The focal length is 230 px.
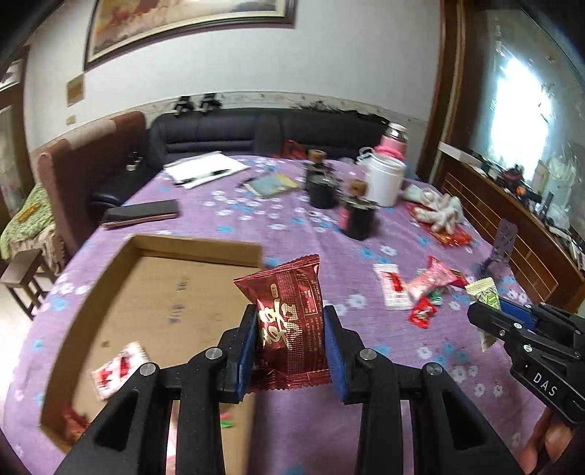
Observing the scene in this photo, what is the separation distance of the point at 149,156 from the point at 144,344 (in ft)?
5.07

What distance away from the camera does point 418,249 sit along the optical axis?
35.9 cm

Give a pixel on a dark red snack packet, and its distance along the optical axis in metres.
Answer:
[289,322], 0.106 metres

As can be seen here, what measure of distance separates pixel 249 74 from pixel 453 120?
1427 millimetres

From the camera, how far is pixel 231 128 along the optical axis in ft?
4.11

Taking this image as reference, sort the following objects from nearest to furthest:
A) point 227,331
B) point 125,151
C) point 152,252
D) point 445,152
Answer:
point 227,331 → point 152,252 → point 445,152 → point 125,151

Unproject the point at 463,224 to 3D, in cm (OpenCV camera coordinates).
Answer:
(45.1, -7.2, 45.2)

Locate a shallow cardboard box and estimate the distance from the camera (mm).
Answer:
(110, 270), 226 mm

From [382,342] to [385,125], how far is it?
5.305ft

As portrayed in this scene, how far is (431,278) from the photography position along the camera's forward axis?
0.27 meters

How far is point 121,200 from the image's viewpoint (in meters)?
0.95

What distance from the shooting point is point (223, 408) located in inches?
6.14

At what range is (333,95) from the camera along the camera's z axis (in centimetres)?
134.0

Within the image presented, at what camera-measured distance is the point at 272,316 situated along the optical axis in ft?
0.35

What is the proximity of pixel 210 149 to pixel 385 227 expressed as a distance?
4.253ft

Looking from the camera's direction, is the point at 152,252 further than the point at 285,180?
No

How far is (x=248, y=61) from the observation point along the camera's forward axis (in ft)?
3.79

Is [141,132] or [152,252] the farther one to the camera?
[141,132]

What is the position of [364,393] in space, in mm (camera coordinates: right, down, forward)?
(26, 48, 62)
